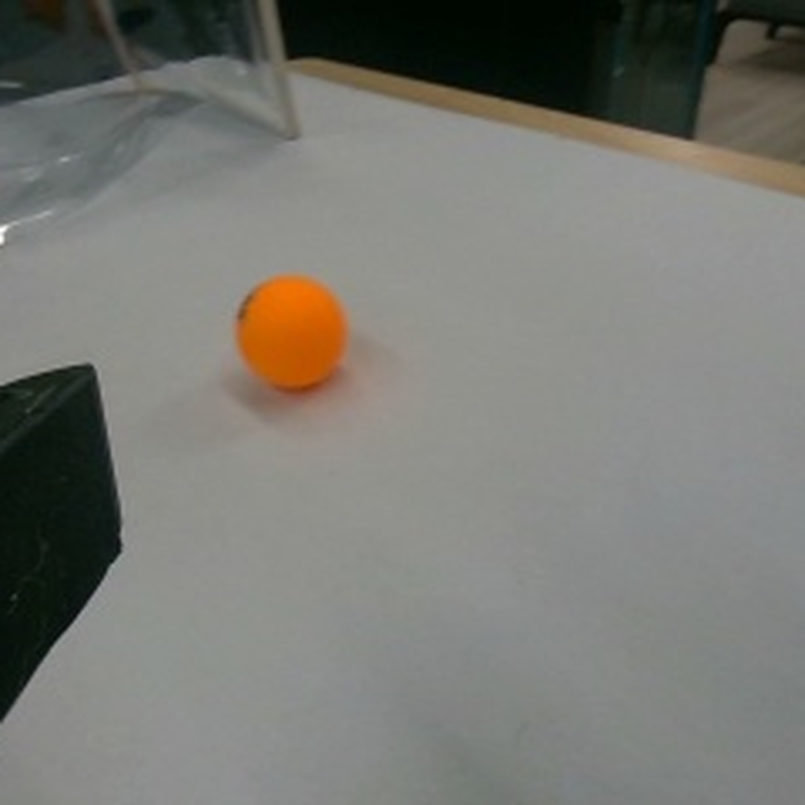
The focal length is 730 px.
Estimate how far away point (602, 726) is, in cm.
16.6
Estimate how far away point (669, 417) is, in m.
0.249
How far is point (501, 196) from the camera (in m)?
0.406
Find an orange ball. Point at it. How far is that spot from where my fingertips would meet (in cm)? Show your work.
Where the fingertips would meet: at (479, 444), depth ≈ 11.2 cm
Orange ball: at (290, 327), depth ≈ 25.1 cm
Forward = object depth − fingertip depth = 25.1 − 11.2 = 13.9 cm
Right of the fingertips ≈ -5.4 cm
Down from the fingertips ≈ -3.2 cm
Distance = √(forward² + right² + down²) = √(13.9² + (-5.4)² + (-3.2)²) = 15.3 cm
